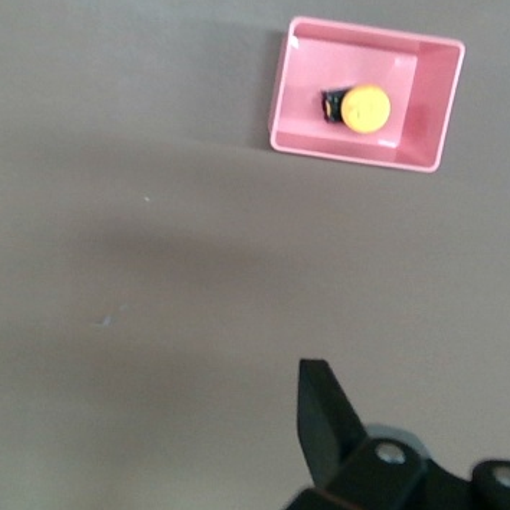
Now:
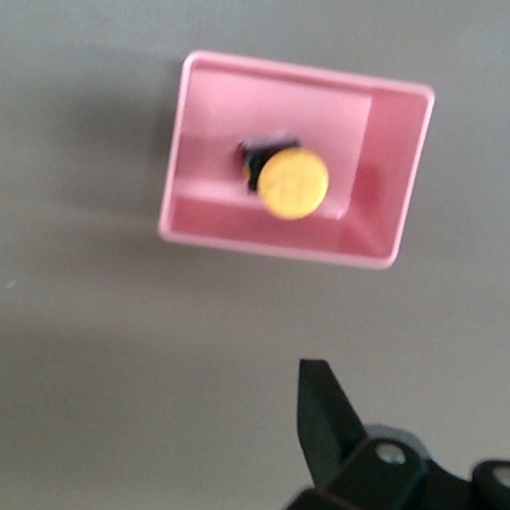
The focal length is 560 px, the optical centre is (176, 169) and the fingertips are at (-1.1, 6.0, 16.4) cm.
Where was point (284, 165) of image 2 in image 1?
[359, 94]
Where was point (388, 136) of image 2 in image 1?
[430, 80]
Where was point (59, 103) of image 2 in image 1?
[188, 61]
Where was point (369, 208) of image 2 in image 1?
[417, 134]
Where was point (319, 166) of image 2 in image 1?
[383, 95]
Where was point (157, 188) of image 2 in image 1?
[260, 123]
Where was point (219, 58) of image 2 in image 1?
[314, 21]
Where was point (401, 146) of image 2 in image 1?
[440, 86]
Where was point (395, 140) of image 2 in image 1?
[436, 83]
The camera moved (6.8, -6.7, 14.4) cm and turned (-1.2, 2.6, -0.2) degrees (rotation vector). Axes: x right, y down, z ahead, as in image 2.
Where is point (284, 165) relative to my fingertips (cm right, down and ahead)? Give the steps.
In image 1: (359, 94)
Lens distortion: small
Without the rotation = (359, 94) rotated by (1.2, -2.6, 0.2) degrees = (332, 84)
Shift in y = 84 - 165 = -81 px
Pixels from centre = 84 - 169 = -85 px
Depth = (focal length * move down - pixels from centre * move ahead) / shift = (560 * (-6.7) - (-85) * 14.4) / (-81) = (-3752 - (-1224)) / (-81) = -2528 / (-81) = 31.2 cm
Right of the camera = (x - centre x) * depth / focal length = (284 - 176) * 31.2 / 560 = 6.0 cm
Down from the camera = (y - centre y) * depth / focal length = (165 - 169) * 31.2 / 560 = -0.2 cm
From the fingertips = (right, down, depth) - fingertips = (6.0, -0.2, 31.2) - (-1.1, 6.0, 16.4) = (7.1, -6.2, 14.8) cm
Is that point where the fingertips would close? no
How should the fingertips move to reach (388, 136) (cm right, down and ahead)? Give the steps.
In image 1: (430, 80)
Lens distortion: small
Without the rotation = (430, 80) rotated by (1.2, -2.6, 0.2) degrees = (401, 71)
Shift in y = 71 - 136 = -65 px
Pixels from centre = 71 - 169 = -98 px
Depth = (focal length * move down - pixels from centre * move ahead) / shift = (560 * (-6.7) - (-98) * 14.4) / (-65) = (-3752 - (-1411.2)) / (-65) = -2340.8 / (-65) = 36.0 cm
Right of the camera = (x - centre x) * depth / focal length = (388 - 176) * 36.0 / 560 = 13.6 cm
Down from the camera = (y - centre y) * depth / focal length = (136 - 169) * 36.0 / 560 = -2.1 cm
From the fingertips = (right, down, depth) - fingertips = (13.6, -2.1, 36.0) - (-1.1, 6.0, 16.4) = (14.7, -8.1, 19.6) cm
Is that point where the fingertips would close? no
